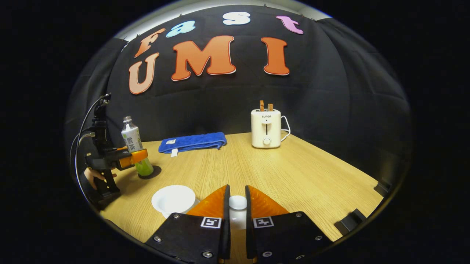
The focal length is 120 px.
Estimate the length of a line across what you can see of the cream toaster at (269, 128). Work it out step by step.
Actual size ≈ 12.7 cm
Endpoints: (251, 128), (280, 128)
Apparent size = 280 - 251 = 29 px
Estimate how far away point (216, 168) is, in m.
0.38
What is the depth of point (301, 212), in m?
0.06
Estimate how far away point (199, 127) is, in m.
0.73
